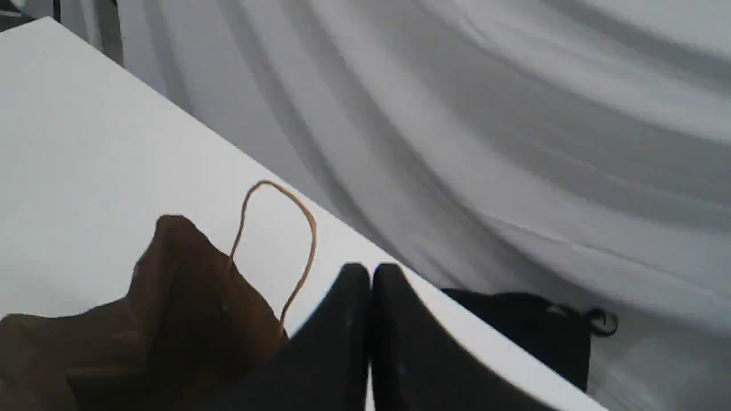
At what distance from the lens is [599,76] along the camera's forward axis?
40.8 cm

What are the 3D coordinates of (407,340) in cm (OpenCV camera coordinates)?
(0.6, 2.6, 8.1)

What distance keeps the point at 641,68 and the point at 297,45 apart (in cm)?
36.4

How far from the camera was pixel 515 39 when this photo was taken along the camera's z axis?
435 mm

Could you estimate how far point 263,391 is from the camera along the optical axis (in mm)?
64

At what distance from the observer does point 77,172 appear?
51.8 cm

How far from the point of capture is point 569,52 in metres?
0.413

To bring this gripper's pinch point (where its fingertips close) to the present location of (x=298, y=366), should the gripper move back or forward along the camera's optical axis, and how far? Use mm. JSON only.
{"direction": "back", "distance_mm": 49}

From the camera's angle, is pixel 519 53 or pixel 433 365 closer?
pixel 433 365

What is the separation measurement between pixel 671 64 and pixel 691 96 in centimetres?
2.8

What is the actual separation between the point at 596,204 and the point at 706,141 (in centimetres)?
10.6

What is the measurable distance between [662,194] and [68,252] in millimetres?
498

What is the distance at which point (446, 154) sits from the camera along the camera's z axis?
1.759 feet

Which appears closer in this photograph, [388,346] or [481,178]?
[388,346]

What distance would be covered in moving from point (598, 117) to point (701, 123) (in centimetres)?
7.2

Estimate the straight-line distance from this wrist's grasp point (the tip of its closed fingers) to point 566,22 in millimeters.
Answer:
353

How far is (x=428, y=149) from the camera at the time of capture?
0.543 meters

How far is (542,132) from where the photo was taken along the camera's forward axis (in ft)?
1.517

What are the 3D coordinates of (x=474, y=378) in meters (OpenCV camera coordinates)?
(0.014, 0.027, 0.070)

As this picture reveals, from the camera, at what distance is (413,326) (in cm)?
8.6

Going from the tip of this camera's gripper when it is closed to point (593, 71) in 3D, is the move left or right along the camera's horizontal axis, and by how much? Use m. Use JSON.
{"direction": "right", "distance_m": 0.174}

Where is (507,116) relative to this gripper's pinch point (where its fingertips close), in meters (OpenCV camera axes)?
(0.125, -0.083, 0.355)

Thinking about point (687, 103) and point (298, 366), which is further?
point (687, 103)

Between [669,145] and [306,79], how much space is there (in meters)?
0.387

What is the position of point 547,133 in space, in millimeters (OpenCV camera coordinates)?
(156, -37, 459)

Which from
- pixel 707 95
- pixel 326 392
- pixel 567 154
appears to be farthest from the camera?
pixel 567 154

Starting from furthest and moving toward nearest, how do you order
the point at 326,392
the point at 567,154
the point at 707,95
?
the point at 567,154
the point at 707,95
the point at 326,392
